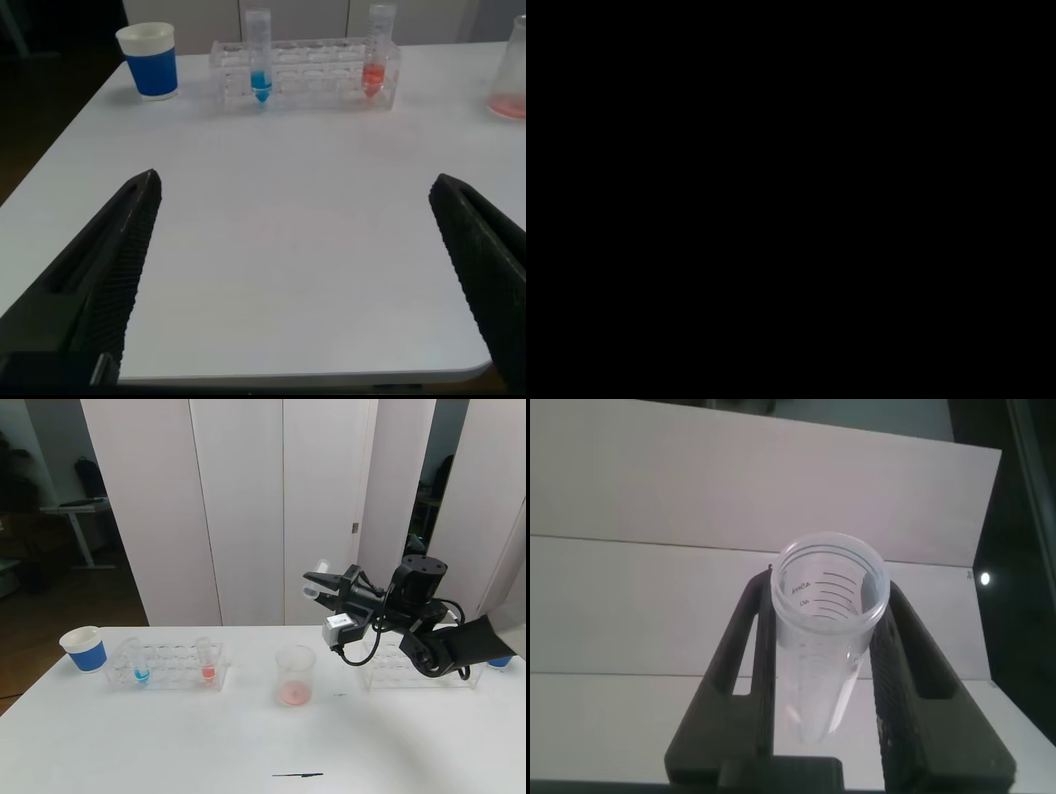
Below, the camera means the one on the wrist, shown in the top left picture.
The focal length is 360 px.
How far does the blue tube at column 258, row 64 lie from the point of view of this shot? 45 cm
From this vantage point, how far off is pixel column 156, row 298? 26 cm
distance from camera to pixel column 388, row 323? 24 cm
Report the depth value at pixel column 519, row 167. 36 cm
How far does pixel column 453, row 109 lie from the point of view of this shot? 46 cm
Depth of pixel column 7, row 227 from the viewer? 33 cm
